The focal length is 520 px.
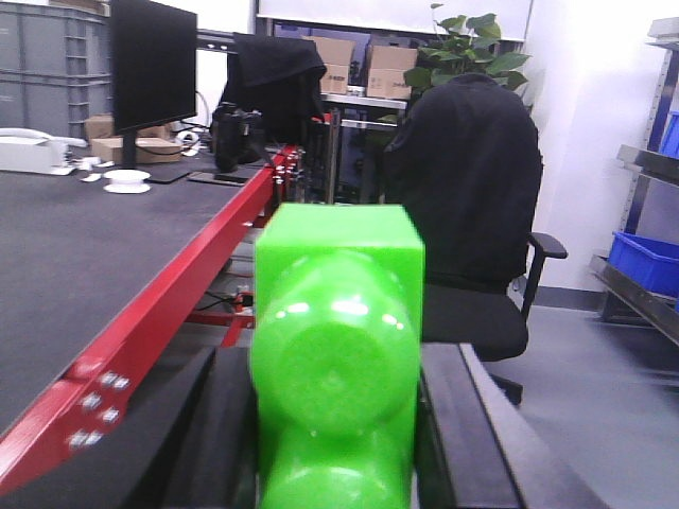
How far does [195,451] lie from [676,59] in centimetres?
287.0

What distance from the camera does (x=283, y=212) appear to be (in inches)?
4.51

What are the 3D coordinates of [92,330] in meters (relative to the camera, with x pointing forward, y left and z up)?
(0.695, 0.309, -0.131)

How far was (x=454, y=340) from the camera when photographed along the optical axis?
1522mm

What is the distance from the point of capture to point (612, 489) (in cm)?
158.9

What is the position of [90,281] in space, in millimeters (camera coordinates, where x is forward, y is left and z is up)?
(842, 378, -81)

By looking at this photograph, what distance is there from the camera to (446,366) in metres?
0.099

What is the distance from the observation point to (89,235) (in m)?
1.038

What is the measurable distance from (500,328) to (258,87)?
50.62 inches

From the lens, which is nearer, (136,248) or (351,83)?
(136,248)

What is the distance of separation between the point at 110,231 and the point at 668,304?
2.112m

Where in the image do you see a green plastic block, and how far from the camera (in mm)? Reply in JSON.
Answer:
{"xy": [338, 308], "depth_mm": 82}

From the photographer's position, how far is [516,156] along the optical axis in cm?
190.9

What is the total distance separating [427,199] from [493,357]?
660mm

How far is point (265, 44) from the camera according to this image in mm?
2052

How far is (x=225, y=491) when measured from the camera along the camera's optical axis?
0.077 metres

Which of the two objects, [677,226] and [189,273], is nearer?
[189,273]

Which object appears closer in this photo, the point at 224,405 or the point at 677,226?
the point at 224,405
